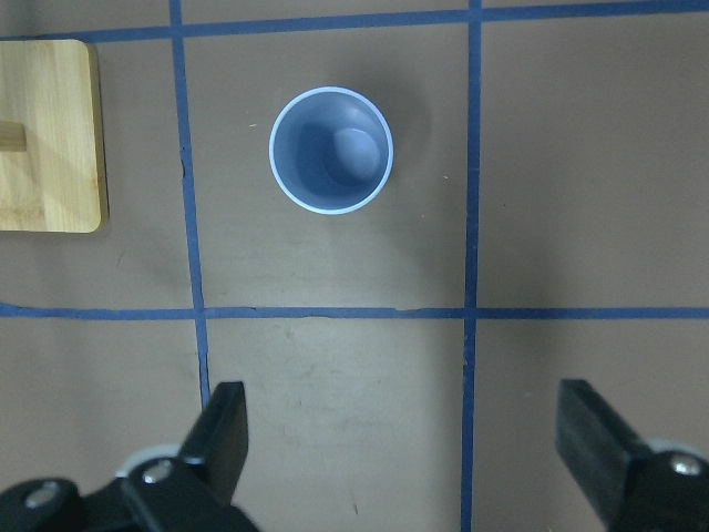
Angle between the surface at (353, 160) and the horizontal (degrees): 1°
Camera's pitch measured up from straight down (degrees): 12°
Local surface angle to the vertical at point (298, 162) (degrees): 6°
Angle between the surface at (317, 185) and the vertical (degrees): 9°
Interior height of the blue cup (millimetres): 97mm
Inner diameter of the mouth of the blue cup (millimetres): 74mm
